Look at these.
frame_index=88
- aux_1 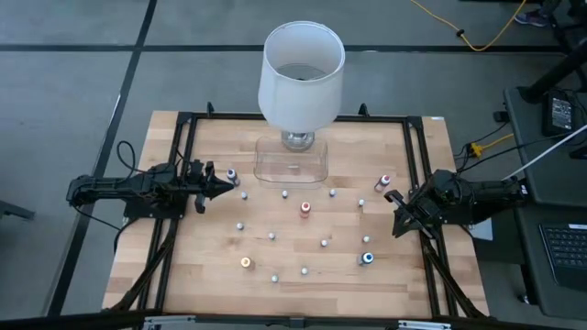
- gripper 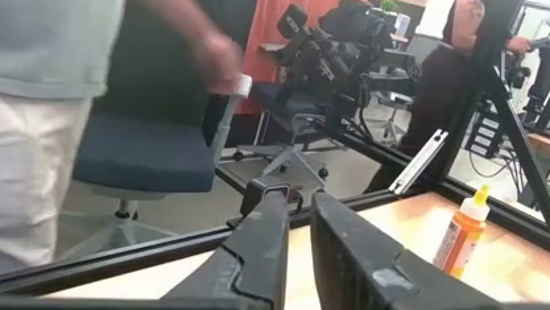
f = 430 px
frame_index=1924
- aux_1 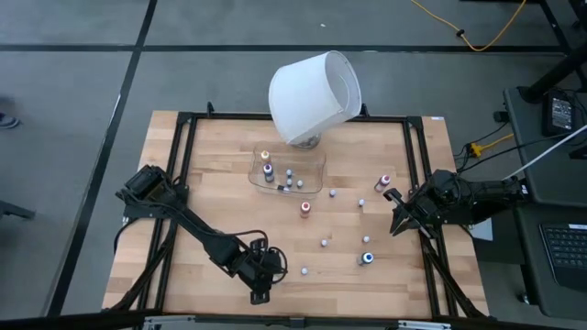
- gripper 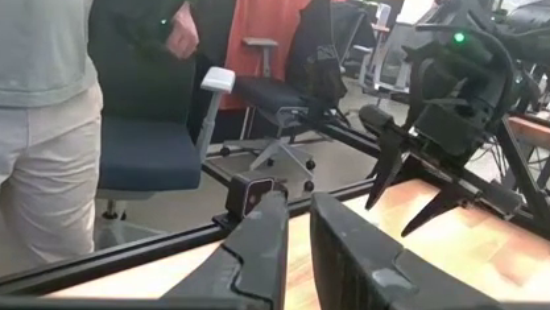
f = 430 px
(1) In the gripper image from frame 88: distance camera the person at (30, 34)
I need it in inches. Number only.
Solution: 19.0
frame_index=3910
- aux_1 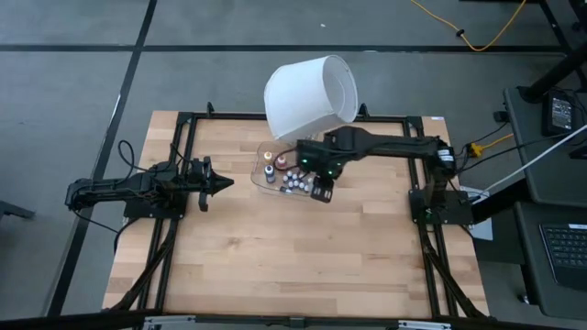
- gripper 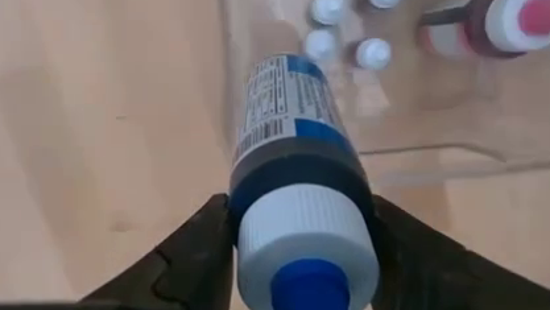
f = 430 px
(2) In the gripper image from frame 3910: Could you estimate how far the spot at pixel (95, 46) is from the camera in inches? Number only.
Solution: 11.2
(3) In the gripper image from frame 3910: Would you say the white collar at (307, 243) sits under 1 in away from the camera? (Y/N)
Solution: N
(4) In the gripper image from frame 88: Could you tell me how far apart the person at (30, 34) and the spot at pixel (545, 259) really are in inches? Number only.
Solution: 31.0
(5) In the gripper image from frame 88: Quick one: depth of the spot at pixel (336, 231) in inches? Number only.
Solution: 3.3
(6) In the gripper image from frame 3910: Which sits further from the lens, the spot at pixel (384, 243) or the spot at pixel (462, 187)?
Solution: spot at pixel (462, 187)
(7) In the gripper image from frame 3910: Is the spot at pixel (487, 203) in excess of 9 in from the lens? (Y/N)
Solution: Y
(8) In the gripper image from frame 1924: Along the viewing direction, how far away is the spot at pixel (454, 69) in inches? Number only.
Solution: 16.7
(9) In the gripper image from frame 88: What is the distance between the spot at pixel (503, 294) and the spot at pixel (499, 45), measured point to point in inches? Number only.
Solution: 17.2
